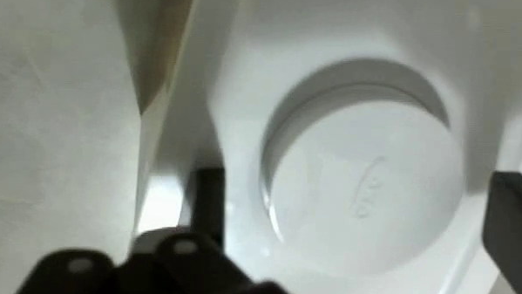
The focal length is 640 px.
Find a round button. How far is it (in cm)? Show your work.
Pixel: (363, 154)
Edges: (289, 250), (428, 112)
Apparent size = √((428 - 289)² + (250 - 112)²) = 196 px
Physical size ≈ 4.9 cm
Depth = focal length × physical size / apparent size = 640 × 4.9 / 196 = 16.0 cm
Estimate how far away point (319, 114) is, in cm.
15.2
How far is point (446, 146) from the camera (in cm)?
15.9
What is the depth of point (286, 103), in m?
0.156
